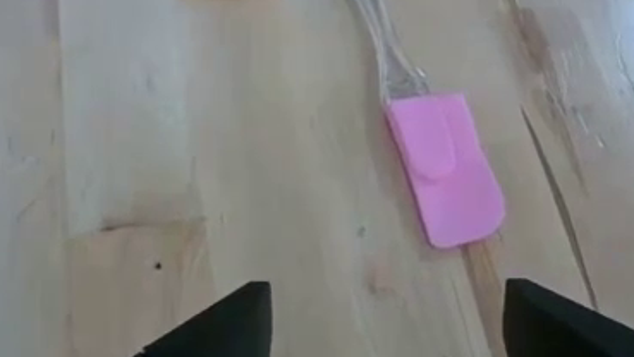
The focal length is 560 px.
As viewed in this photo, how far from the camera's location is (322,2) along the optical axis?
0.242m

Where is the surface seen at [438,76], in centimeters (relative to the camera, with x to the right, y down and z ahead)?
(5.1, -4.2, 23.2)

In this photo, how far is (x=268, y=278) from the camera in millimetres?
189

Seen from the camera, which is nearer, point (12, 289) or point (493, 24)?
point (12, 289)

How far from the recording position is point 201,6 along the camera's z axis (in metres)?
0.234

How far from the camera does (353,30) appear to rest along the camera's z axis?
23.7 centimetres

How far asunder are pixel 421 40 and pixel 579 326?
0.178 metres

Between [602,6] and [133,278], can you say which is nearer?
[133,278]

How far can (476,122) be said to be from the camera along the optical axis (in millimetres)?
224

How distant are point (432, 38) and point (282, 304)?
0.426 ft

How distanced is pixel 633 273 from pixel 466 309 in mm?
69

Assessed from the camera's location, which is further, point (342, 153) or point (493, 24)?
point (493, 24)

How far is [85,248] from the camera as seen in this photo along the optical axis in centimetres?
18.7

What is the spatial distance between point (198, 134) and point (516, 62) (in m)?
0.137

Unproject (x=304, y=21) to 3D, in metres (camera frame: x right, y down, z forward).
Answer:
(-0.005, -0.064, 0.236)

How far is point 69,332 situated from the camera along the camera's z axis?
176 mm

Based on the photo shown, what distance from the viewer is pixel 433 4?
24.8 centimetres

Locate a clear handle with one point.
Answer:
(396, 60)
